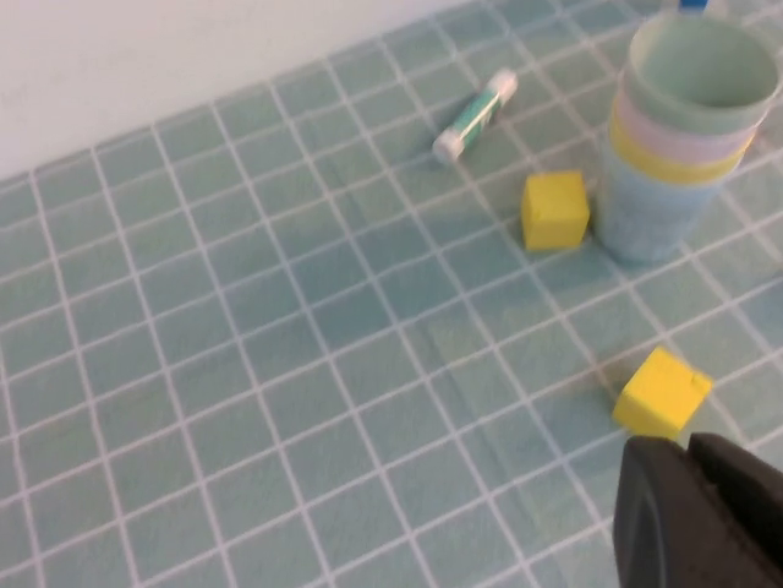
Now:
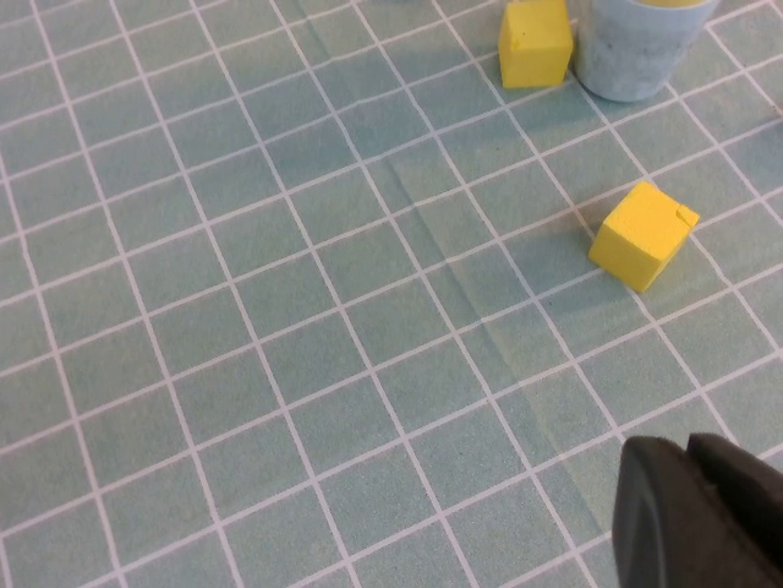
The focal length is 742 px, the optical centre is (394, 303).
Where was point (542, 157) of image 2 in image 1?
[565, 316]
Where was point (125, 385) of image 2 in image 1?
[184, 549]
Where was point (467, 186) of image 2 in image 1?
[496, 347]
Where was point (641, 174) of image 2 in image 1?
[659, 332]
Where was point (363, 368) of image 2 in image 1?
[403, 532]
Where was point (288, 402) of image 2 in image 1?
[332, 568]
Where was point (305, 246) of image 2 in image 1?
[347, 408]
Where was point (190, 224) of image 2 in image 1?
[243, 389]
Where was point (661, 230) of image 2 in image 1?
[678, 400]
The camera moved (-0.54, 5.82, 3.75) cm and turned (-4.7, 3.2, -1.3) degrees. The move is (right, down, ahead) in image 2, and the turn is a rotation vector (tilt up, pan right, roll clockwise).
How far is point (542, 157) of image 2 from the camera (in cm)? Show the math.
Same point in image 1: (565, 316)
Lens distortion: small
Corrected for the turn = (565, 316) rotated by (4.7, -3.2, 1.3) degrees = (522, 259)
Shift in y = 259 - 157 = 102 px
Pixels from centre = 259 - 303 = -44 px
Depth = (focal length × move down - pixels from centre × move ahead) / shift = (742 × 5.82 - (-44) × 3.75) / 102 = (4318.44 - (-165)) / 102 = 4483.44 / 102 = 44.0 cm
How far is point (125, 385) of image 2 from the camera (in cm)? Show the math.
Same point in image 1: (184, 549)
Lens distortion: small
Corrected for the turn = (184, 549) rotated by (4.7, -3.2, 1.3) degrees = (139, 482)
Shift in y = 482 - 385 = 97 px
Pixels from centre = 482 - 303 = 179 px
Depth = (focal length × move down - pixels from centre × move ahead) / shift = (742 × 5.82 - 179 × 3.75) / 97 = (4318.44 - 671.25) / 97 = 3647.19 / 97 = 37.6 cm
